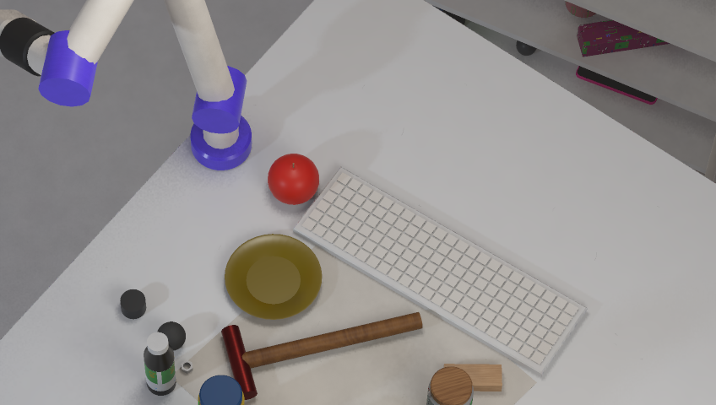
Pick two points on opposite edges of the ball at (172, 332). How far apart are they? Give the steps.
Actual span ≈ 4.0 cm
Edges: (164, 323), (182, 344)
Span in pixels = sqrt((182 - 164)^2 + (344 - 323)^2) = 28 px
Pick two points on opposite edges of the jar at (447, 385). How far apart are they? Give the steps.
Actual span ≈ 6.1 cm
Edges: (429, 385), (472, 385)
Span in pixels = 472 - 429 = 43 px
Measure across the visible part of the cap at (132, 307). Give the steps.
Actual span ≈ 4.2 cm
Edges: (132, 289), (132, 318)
Span in pixels = 318 - 289 = 29 px
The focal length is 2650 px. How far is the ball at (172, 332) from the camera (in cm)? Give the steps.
Distance = focal length * actual span / span in pixels = 2650 * 4.0 / 28 = 378.6 cm
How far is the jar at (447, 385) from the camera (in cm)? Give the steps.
Distance = focal length * actual span / span in pixels = 2650 * 6.1 / 43 = 375.9 cm
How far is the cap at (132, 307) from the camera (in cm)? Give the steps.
Distance = focal length * actual span / span in pixels = 2650 * 4.2 / 29 = 383.8 cm
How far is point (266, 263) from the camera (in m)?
3.93
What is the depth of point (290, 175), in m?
3.93
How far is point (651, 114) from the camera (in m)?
4.95
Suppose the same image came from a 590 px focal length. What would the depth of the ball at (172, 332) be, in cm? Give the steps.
Distance = focal length * actual span / span in pixels = 590 * 4.0 / 28 = 84.3 cm
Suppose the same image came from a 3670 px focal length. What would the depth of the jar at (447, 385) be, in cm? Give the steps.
Distance = focal length * actual span / span in pixels = 3670 * 6.1 / 43 = 520.6 cm
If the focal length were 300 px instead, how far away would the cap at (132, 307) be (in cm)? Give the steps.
Distance = focal length * actual span / span in pixels = 300 * 4.2 / 29 = 43.4 cm
